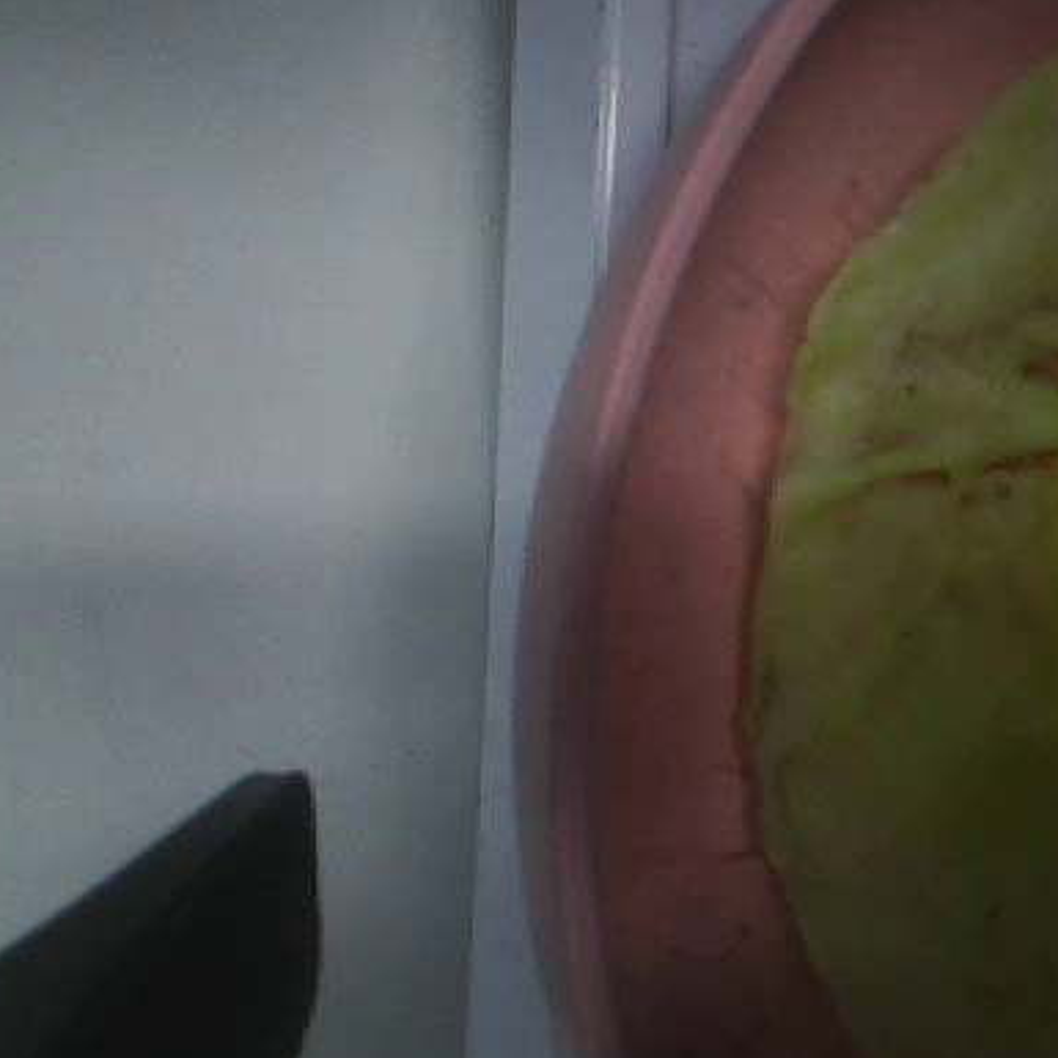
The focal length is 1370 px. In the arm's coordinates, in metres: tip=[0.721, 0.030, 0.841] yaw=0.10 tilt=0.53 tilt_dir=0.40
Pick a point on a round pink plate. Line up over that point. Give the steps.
Round pink plate: at (669, 817)
Going straight down, the gripper lands at: (393, 607)
Offset right in the picture ≈ 0.011 m
Offset up in the picture ≈ -0.009 m
Picture right, in the arm's axes = (cos(yaw), sin(yaw)) = (cos(0.10), sin(0.10)) = (0.995, 0.100)
Picture up, in the arm's axes = (-sin(yaw), cos(yaw)) = (-0.100, 0.995)
Move = offset right · picture right + offset up · picture up = 0.011 · (0.995, 0.100) + (-0.009) · (-0.100, 0.995) = (0.012, -0.008) m
Goal = tip + move = (0.721, 0.030) + (0.012, -0.008) = (0.733, 0.022) m
Distance to move = √(0.012² + (-0.008)²) = 0.014 m
Lined up before moving (within 0.02 m)? 0.014 < 0.02, so yes
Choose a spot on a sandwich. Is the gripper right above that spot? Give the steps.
Sandwich: at (996, 570)
Going straight down, the gripper lands at: (393, 607)
Offset right in the picture ≈ 0.052 m
Offset up in the picture ≈ 0.015 m
Picture right, in the arm's axes = (cos(yaw), sin(yaw)) = (cos(0.10), sin(0.10)) = (0.995, 0.100)
Picture up, in the arm's axes = (-sin(yaw), cos(yaw)) = (-0.100, 0.995)
Move = offset right · picture right + offset up · picture up = 0.052 · (0.995, 0.100) + 0.015 · (-0.100, 0.995) = (0.050, 0.020) m
Goal = tip + move = (0.721, 0.030) + (0.050, 0.020) = (0.771, 0.050) m
Distance to move = √(0.050² + 0.020²) = 0.054 m
Lined up (within 0.02 m)? 0.054 ≥ 0.02, so no
